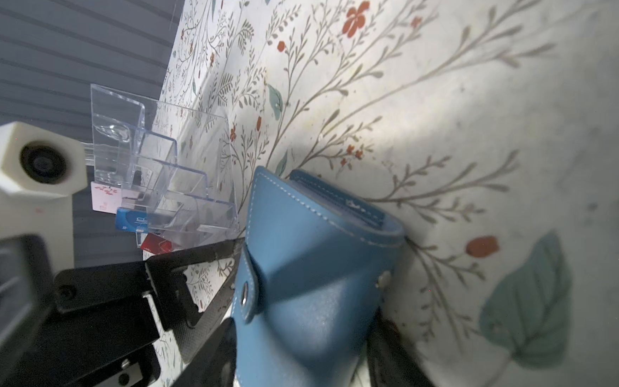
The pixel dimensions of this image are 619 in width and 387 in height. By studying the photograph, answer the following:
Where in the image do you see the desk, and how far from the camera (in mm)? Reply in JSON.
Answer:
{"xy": [453, 98], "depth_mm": 79}

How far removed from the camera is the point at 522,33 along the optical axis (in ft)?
0.22

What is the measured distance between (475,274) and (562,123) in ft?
0.14

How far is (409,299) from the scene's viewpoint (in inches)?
3.40

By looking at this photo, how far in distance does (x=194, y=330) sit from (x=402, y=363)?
12.4 cm

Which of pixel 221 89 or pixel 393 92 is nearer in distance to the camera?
pixel 393 92

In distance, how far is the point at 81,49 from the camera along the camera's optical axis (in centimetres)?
45.0

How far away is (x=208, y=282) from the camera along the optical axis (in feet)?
0.81

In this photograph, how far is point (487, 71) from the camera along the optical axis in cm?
7.2

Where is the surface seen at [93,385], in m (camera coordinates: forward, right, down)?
(0.112, -0.105, 0.088)

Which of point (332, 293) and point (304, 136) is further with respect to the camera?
point (304, 136)

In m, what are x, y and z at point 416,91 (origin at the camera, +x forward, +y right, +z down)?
(0.088, 0.039, -0.035)

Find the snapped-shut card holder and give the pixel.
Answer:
(306, 282)

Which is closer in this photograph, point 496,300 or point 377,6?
point 496,300

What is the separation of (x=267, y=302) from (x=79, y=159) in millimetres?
136

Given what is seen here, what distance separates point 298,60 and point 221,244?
0.11 m

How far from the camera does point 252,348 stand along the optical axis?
0.10m

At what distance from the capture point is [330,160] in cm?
12.0

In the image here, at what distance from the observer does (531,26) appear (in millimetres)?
66
